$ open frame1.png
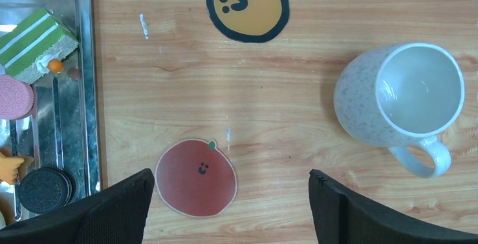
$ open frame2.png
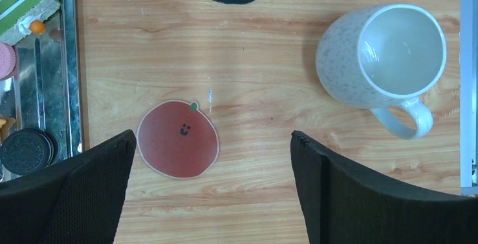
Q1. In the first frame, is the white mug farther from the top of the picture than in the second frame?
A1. yes

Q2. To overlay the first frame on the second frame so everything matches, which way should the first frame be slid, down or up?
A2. up

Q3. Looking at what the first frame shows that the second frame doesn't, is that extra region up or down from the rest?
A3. up

